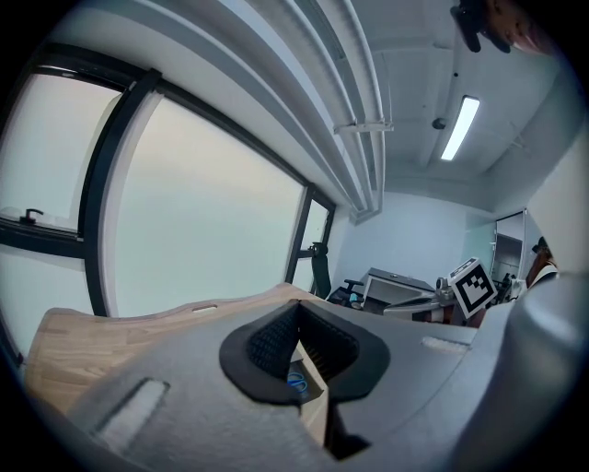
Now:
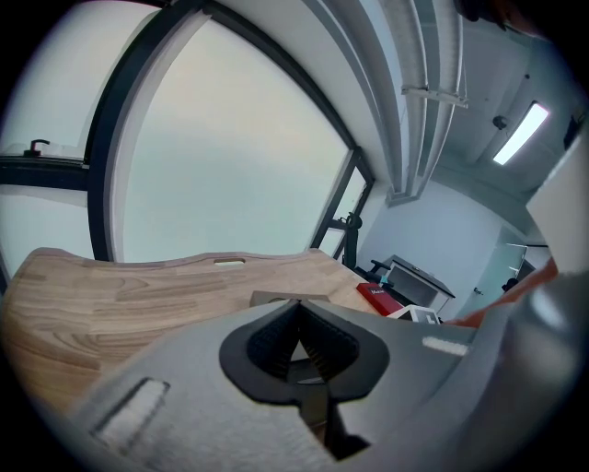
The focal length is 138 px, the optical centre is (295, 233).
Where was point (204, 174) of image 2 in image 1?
[177, 237]
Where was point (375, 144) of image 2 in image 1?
[323, 178]
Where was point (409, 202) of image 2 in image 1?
[374, 216]
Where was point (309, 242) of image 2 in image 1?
[283, 277]
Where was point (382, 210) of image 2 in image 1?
[349, 230]
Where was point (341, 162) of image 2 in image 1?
[299, 199]
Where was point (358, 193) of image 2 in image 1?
[322, 220]
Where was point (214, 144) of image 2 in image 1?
[181, 211]
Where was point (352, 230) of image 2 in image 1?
[318, 258]
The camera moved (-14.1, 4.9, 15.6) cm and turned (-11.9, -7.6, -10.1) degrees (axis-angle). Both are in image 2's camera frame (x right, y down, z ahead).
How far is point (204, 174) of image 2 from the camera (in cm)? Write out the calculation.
In image 1: (177, 237)
Lens distortion: too large to triangulate
Depth by eye: about 59.0 cm
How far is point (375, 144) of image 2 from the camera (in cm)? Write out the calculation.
In image 1: (323, 178)
Lens distortion: too large to triangulate
Depth by eye: about 105.3 cm
